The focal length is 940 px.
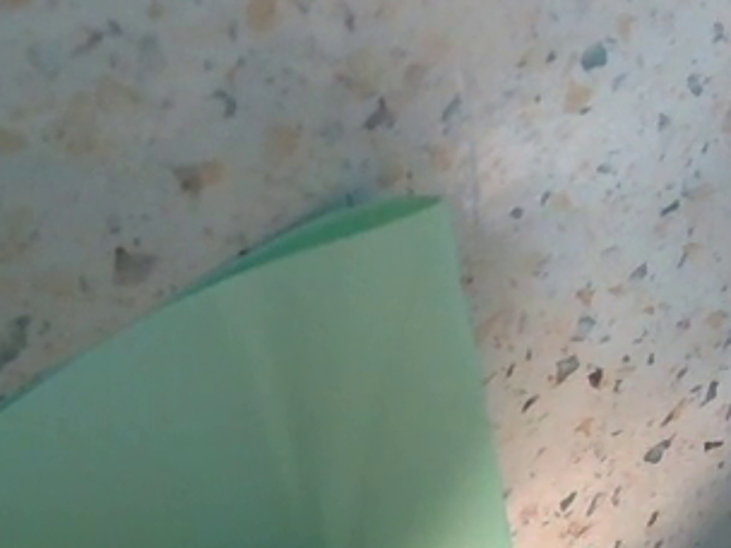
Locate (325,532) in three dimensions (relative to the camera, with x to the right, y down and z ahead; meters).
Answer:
(-0.004, 0.023, 0.083)

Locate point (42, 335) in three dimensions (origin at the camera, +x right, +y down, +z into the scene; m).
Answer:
(-0.021, 0.004, 0.060)

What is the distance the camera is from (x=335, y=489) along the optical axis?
0.08 meters

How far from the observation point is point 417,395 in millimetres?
83

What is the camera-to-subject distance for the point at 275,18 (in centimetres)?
6.1

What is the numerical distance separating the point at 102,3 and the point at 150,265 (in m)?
0.02

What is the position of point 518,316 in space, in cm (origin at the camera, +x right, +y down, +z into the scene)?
(1.4, 0.4, 8.8)

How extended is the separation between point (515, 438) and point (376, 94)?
0.141ft

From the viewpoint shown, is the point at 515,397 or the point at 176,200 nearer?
the point at 176,200

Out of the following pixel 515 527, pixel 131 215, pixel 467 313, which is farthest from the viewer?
pixel 515 527

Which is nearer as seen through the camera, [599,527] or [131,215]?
[131,215]

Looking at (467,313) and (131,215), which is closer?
(131,215)

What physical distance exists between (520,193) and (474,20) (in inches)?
0.66

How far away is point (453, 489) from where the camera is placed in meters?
0.09

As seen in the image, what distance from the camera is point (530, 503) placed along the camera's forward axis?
0.336 ft

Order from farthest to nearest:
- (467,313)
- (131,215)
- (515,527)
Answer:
(515,527) → (467,313) → (131,215)

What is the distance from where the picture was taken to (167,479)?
2.77 inches

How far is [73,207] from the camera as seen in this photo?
0.189 ft

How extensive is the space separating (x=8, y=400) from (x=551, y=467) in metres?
0.06

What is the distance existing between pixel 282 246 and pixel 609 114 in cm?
3.3

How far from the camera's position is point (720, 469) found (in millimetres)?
126

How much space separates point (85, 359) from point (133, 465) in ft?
0.03

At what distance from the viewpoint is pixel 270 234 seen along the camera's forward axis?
2.66 inches
